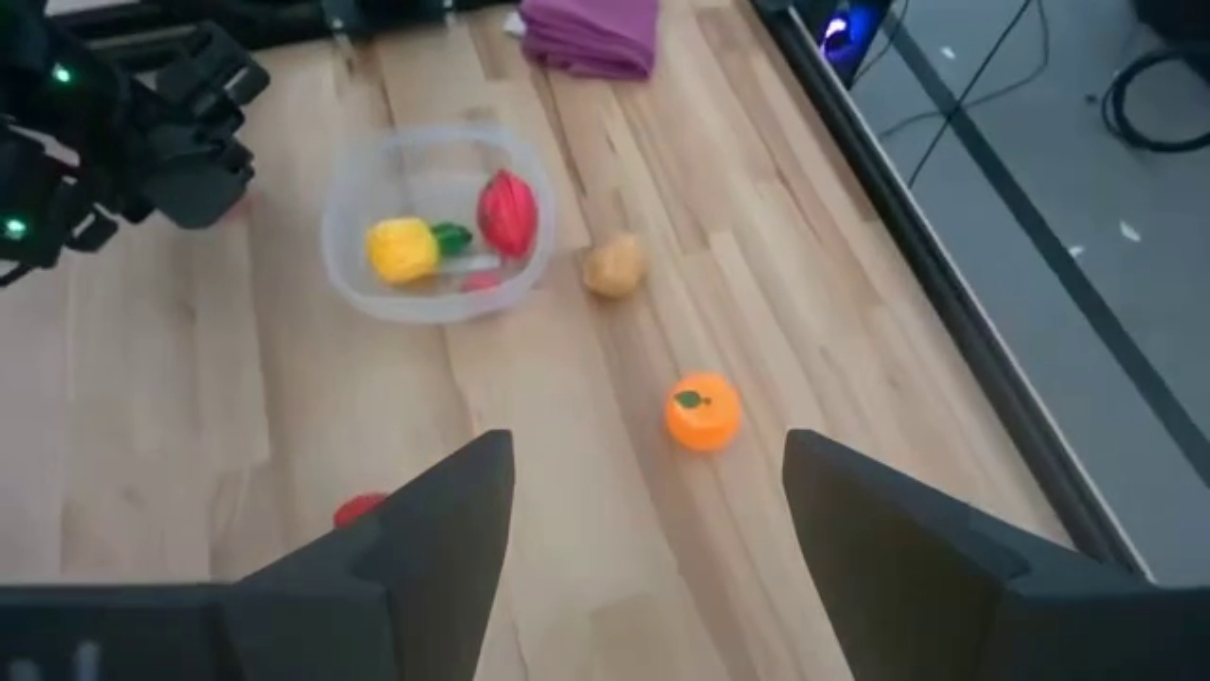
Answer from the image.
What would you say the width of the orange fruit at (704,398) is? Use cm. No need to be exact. The orange fruit at (704,398): about 5 cm.
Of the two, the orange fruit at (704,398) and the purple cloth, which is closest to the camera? The orange fruit is in front.
